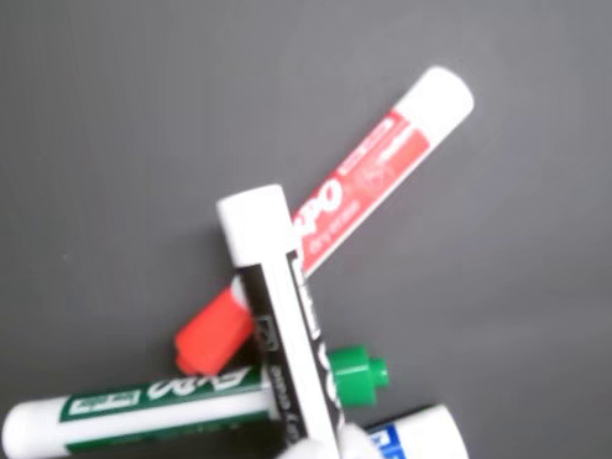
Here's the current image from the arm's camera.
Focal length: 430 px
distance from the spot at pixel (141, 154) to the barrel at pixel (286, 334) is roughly 8.8 cm
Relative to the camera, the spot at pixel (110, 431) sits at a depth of 13.9 cm.
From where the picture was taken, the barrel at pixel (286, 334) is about 10.8 cm away.
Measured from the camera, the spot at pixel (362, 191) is 13.5 cm away.
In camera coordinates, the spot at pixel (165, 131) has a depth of 15.3 cm.
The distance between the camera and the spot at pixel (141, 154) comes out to 15.3 cm.
